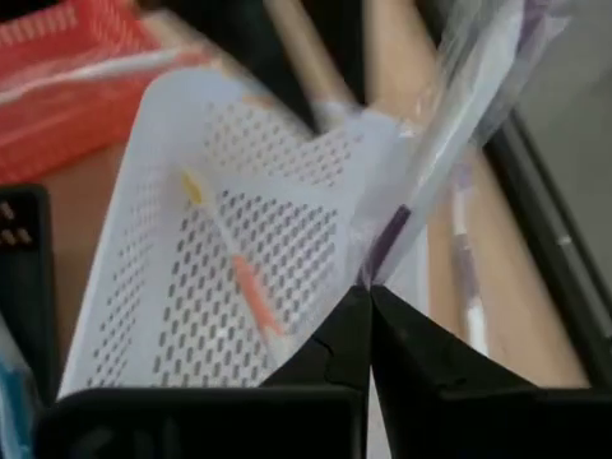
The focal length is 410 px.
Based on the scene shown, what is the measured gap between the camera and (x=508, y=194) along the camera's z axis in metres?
0.345

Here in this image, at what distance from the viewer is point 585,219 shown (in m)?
1.572

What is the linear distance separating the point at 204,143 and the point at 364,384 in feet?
0.740

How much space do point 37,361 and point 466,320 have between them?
0.262m

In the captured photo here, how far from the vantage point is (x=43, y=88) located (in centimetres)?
26.5

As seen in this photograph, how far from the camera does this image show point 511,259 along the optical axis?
32.6 centimetres

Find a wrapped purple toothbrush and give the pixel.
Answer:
[451,140]

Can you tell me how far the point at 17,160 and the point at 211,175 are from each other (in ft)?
0.343

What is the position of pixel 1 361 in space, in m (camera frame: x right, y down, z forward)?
(-0.135, 0.059, 0.188)

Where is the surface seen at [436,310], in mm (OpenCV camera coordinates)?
(94, 58, 292)

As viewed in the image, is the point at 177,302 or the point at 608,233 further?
the point at 608,233

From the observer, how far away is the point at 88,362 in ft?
0.620

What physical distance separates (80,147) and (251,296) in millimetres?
137

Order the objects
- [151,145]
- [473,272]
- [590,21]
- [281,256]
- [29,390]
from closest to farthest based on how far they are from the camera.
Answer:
[29,390] → [151,145] → [281,256] → [473,272] → [590,21]

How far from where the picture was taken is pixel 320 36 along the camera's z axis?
6.90 inches

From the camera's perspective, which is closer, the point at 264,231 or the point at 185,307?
the point at 185,307

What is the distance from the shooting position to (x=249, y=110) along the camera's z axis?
0.800ft

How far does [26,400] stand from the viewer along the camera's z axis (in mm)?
180
